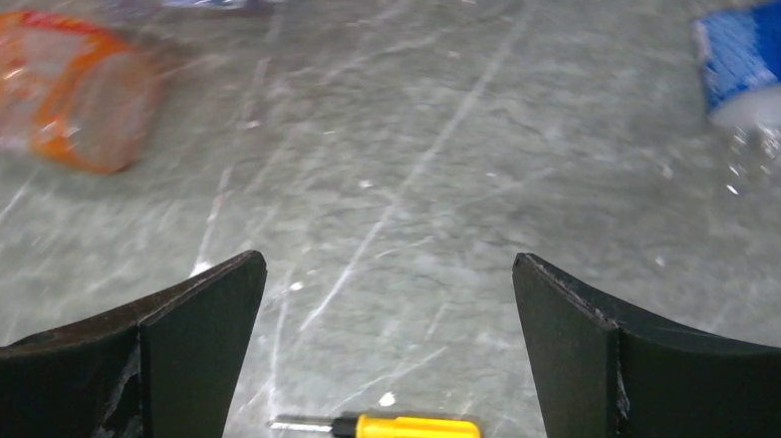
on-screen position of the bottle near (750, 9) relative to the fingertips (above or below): above
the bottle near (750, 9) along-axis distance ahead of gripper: 0.22 m
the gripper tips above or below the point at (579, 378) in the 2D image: above
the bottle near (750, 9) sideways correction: 0.25 m to the right
